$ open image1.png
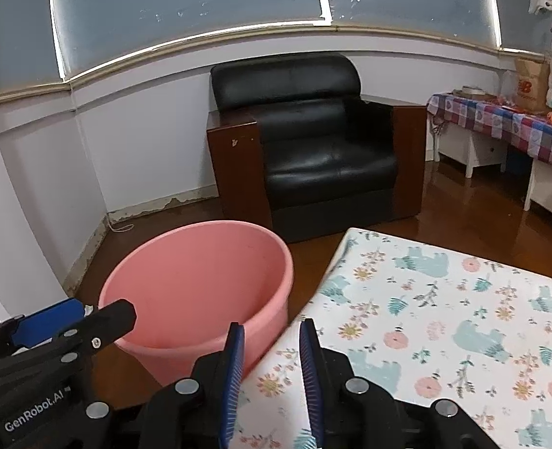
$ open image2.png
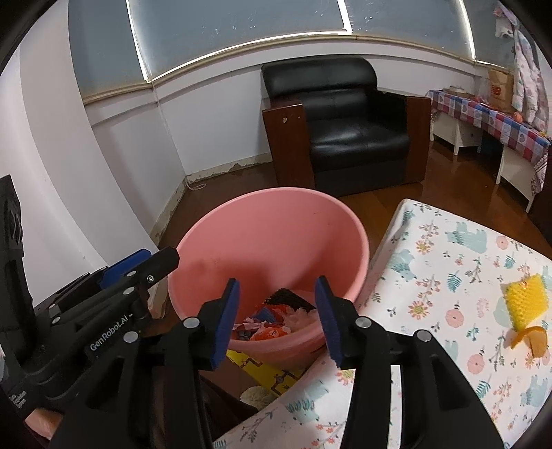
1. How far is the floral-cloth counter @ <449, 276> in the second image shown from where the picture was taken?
Around 0.17 m.
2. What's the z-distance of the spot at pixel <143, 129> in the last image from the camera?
Around 1.13 m.
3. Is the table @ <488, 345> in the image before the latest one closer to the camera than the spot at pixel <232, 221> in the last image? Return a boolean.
True
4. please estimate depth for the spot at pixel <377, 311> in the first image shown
Around 0.28 m.
